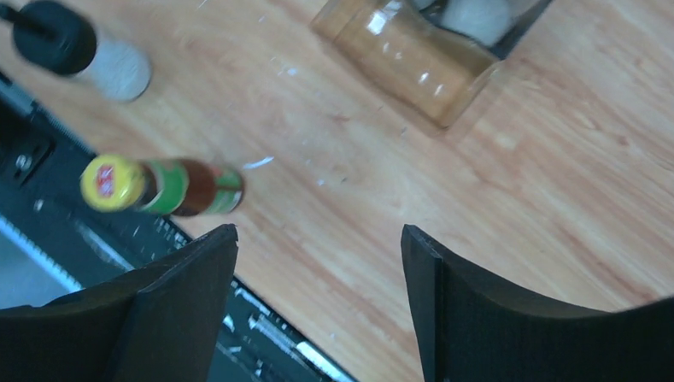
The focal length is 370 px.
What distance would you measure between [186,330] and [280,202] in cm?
30.4

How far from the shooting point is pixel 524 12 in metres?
0.35

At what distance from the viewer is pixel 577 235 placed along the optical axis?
37.9 centimetres

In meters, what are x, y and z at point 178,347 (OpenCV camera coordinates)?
(-0.040, 0.040, 0.094)

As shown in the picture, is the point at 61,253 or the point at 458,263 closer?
the point at 458,263

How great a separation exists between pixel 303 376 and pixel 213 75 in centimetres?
34.5

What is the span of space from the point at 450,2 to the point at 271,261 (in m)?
0.32

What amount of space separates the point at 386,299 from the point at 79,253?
0.35 metres

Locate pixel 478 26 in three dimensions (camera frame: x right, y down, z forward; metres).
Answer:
(0.135, -0.156, 0.346)

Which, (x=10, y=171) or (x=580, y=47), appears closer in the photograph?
(x=580, y=47)

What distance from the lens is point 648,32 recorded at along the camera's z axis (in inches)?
14.86

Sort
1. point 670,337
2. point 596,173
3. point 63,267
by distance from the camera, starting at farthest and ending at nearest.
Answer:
1. point 63,267
2. point 596,173
3. point 670,337

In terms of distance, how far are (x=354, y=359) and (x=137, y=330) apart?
1.172ft

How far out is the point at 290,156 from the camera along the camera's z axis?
1.314ft

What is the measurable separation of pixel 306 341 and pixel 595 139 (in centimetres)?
37.1

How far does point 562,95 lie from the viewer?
382 millimetres

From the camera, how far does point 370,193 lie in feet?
1.29

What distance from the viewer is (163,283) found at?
0.09 m

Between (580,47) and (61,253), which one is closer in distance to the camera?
(580,47)

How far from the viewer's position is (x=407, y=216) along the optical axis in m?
0.39

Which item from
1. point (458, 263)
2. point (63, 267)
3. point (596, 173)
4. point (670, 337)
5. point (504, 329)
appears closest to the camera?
point (670, 337)

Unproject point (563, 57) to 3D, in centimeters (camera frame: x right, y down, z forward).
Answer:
(23.8, -14.0, 38.3)

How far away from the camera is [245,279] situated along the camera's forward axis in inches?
15.81
